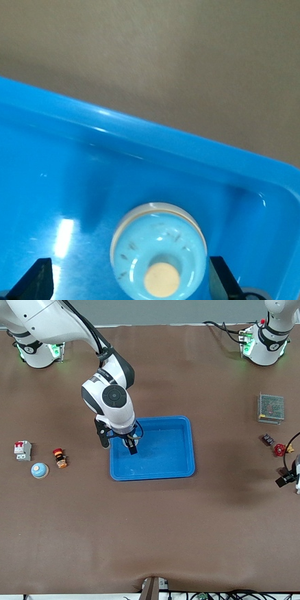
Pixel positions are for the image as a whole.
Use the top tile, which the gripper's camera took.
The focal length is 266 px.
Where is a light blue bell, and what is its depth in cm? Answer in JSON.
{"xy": [159, 263], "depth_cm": 14.6}
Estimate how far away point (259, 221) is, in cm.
18.2
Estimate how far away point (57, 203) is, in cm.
18.4
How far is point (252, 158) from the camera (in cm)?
15.3
